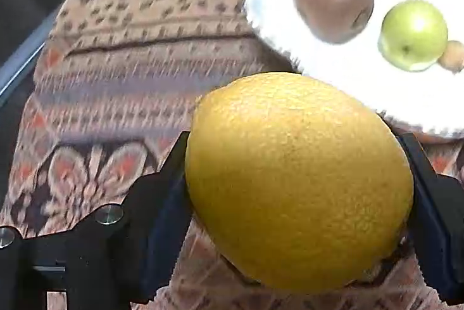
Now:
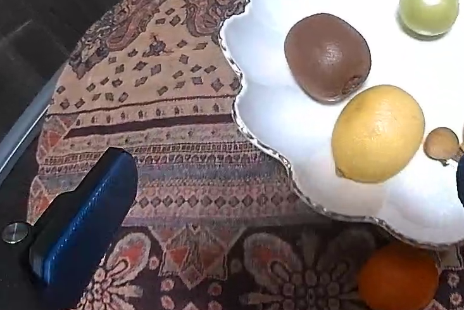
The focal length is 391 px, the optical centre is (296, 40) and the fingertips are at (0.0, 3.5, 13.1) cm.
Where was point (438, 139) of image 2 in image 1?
[451, 52]
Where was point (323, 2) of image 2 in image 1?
out of view
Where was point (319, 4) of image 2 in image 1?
out of view
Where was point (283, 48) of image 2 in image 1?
out of view
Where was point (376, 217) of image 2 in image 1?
[388, 113]
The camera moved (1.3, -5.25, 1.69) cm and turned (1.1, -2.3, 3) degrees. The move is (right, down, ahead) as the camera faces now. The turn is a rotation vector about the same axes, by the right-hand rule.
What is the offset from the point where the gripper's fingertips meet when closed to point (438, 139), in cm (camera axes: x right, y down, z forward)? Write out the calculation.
Match in image 1: (451, 52)
Lens distortion: too large to triangulate
Depth ≈ 23.7 cm
Right of the camera ≈ 9.2 cm
Down from the camera ≈ 6.4 cm
From the fingertips = (right, down, depth) - fingertips = (9.2, 6.4, 23.7) - (0.0, 3.5, 13.1) = (9.2, 2.9, 10.6) cm
Between the fingers? no
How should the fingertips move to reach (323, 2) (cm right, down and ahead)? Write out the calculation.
Match in image 1: out of view, so can't triangulate
Depth ≈ 31.4 cm
Right of the camera = (x - centre x) × depth / focal length = (323 - 296) × 31.4 / 391 = 2.2 cm
Down from the camera = (y - centre y) × depth / focal length = (2 - 40) × 31.4 / 391 = -3.1 cm
From the fingertips = (right, down, depth) - fingertips = (2.2, -3.1, 31.4) - (0.0, 3.5, 13.1) = (2.2, -6.6, 18.3) cm
Between the fingers? no
